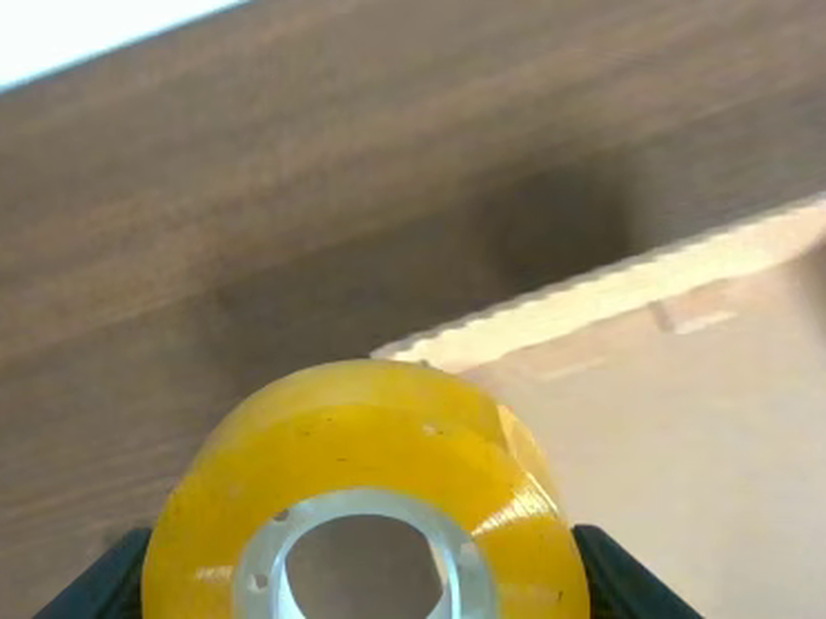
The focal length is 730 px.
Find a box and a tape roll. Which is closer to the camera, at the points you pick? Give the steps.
Box: at (769, 384), depth: about 26.8 cm
Tape roll: at (368, 437), depth: about 7.6 cm
Comparison: 7.6 < 26.8
Answer: tape roll
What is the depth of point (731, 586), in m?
0.251
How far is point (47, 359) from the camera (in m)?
0.380
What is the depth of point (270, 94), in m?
0.386
